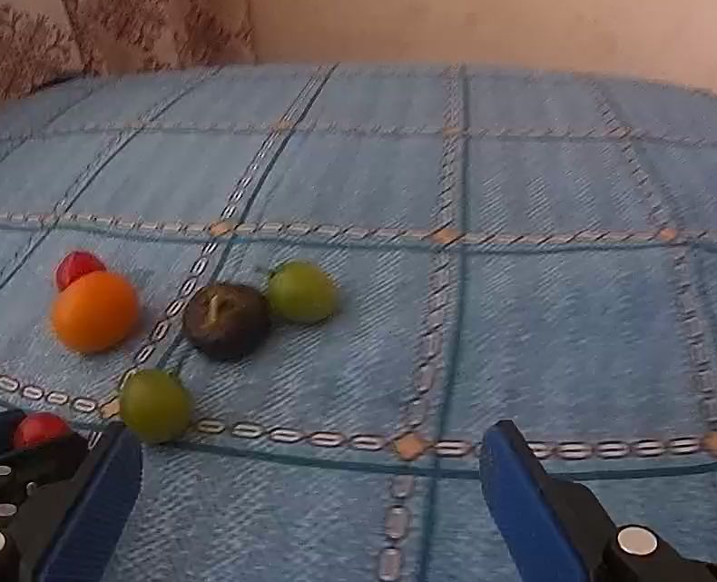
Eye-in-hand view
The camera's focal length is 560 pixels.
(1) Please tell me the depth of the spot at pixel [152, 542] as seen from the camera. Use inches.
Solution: around 6.9 in
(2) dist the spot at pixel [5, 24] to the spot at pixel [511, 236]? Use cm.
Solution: around 63.6 cm
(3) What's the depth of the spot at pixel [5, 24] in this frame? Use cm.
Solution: around 52.6 cm
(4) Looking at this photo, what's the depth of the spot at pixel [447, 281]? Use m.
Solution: around 0.266 m
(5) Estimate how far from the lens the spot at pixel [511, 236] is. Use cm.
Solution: around 28.8 cm
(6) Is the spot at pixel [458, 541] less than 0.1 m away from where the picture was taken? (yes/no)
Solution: no
